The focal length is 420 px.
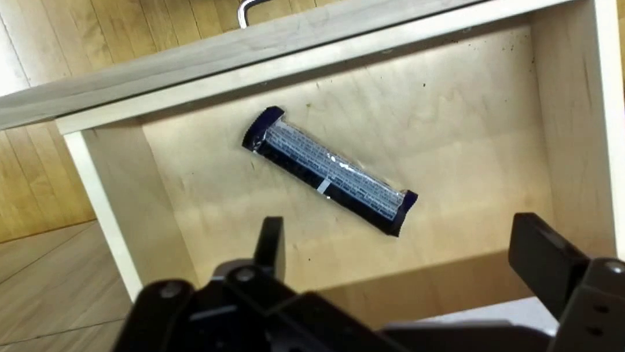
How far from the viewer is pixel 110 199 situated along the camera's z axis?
1.018 feet

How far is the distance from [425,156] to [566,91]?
11.6 centimetres

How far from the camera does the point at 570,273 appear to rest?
4.86 inches

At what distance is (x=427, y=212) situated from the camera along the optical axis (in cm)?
38.4

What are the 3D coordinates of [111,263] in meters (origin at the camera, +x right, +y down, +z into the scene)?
(-0.326, 0.143, 0.689)

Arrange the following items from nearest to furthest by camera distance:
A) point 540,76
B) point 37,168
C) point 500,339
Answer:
point 500,339, point 540,76, point 37,168

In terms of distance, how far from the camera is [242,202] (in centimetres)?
38.8

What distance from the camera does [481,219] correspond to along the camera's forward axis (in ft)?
1.26

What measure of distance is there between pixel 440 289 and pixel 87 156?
12.58 inches

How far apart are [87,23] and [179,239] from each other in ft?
2.97

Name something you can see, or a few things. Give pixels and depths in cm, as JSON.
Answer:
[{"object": "bar", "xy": [328, 173], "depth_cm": 35.6}]

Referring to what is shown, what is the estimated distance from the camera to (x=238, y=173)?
0.38 meters

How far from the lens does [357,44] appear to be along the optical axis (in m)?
0.26

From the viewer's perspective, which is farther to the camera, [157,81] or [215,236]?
[215,236]

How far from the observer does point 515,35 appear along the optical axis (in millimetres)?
346

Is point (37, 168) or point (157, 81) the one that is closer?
point (157, 81)

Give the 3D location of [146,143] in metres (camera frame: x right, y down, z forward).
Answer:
(-0.147, -0.028, 0.379)

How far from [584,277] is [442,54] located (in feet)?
0.90
